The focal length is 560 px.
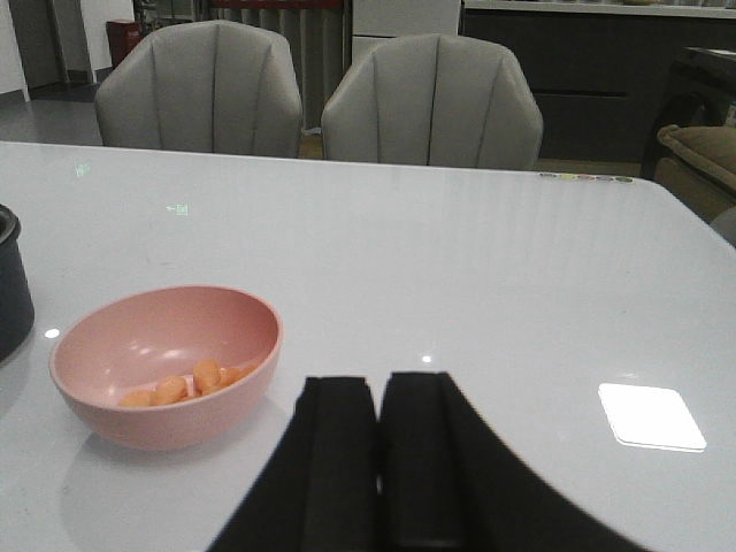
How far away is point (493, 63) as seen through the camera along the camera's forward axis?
1.22 metres

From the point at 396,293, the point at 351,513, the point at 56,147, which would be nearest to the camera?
the point at 351,513

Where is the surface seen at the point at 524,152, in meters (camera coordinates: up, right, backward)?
(0.224, 0.326, -1.158)

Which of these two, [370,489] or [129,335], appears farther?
[129,335]

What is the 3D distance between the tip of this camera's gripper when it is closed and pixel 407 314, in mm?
380

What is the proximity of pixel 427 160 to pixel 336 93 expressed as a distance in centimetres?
25.6

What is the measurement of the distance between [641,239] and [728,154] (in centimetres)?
83.5

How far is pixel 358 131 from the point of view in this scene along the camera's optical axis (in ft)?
4.06

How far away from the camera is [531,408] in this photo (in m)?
0.39

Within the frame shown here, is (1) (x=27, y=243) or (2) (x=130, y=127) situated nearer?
(1) (x=27, y=243)

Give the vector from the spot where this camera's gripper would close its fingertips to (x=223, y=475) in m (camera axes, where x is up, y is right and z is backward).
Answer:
(-0.090, -0.084, -0.211)

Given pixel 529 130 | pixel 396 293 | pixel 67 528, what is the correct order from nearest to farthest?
pixel 67 528, pixel 396 293, pixel 529 130

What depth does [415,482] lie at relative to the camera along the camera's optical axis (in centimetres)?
7.8

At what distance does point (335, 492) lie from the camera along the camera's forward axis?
76 mm

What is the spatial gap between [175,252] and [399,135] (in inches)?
31.23

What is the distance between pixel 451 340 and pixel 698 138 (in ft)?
4.14

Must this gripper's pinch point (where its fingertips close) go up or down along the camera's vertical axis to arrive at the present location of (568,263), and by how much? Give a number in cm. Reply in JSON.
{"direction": "up", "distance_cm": 3.0}

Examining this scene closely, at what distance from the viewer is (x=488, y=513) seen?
7.2 cm

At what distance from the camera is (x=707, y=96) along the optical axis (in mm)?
1668

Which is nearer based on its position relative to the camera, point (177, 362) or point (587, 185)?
point (177, 362)

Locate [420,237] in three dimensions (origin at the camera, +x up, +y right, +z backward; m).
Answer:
(0.029, 0.064, -0.649)

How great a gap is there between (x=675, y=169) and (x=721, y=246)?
36.03 inches

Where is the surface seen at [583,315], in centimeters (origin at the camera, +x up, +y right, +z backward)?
(-4.7, 19.3, -50.2)

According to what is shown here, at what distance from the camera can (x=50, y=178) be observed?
0.79m

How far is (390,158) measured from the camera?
1295mm

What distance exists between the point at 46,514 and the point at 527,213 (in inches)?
23.74

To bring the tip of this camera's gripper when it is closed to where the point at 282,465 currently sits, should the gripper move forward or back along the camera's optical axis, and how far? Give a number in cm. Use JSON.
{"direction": "back", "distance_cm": 3.3}
